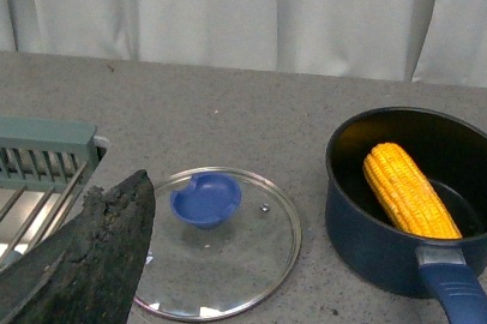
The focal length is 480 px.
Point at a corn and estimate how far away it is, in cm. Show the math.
Pixel: (408, 198)
Opposite edges: (386, 212), (429, 184)
Span in the image = √((429 - 386)² + (212 - 184)²) = 51 px
Physical span ≈ 4.7 cm
Distance from the camera = focal length · physical span / span in the image = 480 · 4.7 / 51 = 44.2 cm
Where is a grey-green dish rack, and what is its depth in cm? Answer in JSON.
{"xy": [6, 178], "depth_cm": 58.5}
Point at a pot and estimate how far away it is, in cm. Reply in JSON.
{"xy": [472, 172], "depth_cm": 47.2}
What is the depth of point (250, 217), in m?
0.465
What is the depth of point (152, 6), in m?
0.662
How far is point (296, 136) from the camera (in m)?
0.581
